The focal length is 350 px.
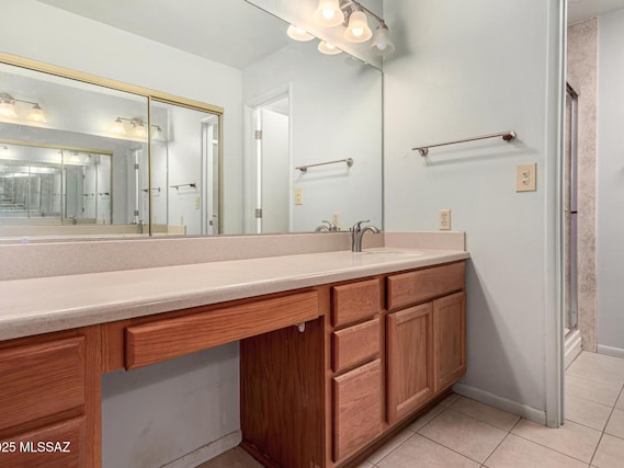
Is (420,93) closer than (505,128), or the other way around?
(505,128)

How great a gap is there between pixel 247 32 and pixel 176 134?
0.60 meters

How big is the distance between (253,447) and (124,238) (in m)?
0.97

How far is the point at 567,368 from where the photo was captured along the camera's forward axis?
84.9 inches

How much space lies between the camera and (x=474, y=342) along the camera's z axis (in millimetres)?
1789

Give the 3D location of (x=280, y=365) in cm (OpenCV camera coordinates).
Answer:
(-11, 48, 129)

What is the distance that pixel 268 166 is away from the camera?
5.77ft

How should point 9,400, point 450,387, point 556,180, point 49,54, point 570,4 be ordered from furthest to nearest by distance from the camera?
point 570,4 > point 450,387 > point 556,180 > point 49,54 > point 9,400

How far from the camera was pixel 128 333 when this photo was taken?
2.47ft

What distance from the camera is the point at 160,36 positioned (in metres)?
1.36

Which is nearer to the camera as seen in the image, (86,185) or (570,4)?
(86,185)

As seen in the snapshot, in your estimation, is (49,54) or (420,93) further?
(420,93)

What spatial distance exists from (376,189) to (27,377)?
6.03ft

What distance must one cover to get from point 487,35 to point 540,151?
66 centimetres

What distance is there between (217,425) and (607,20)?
341cm

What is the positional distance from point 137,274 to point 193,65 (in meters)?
0.88

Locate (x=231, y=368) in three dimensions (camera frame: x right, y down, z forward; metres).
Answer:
(-0.33, 0.57, 1.49)

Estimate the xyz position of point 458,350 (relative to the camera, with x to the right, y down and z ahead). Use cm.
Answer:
(74, 59, 174)

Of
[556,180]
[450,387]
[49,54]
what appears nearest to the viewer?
[49,54]

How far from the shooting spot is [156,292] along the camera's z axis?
835mm

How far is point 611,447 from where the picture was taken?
136 cm

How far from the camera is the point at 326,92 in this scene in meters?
2.01

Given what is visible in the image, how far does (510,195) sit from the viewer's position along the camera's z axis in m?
1.63
